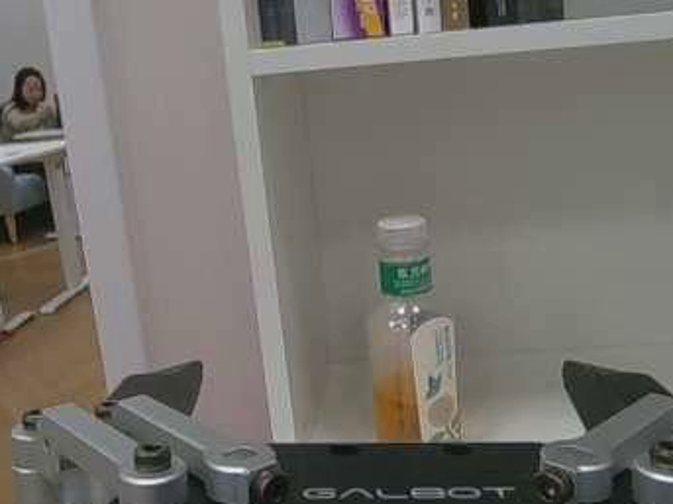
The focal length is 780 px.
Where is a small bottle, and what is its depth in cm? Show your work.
Position in the image: (409, 336)
Opposite edges: (370, 331), (452, 326)
Apparent span = sqrt((452 - 370)^2 + (331 - 326)^2) = 82 px
Real span: about 6.7 cm
Distance from the camera = focal length * real span / apparent span = 780 * 6.7 / 82 = 63.7 cm
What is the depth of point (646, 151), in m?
0.774
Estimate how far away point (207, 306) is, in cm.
85.9
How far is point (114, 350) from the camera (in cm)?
87.1
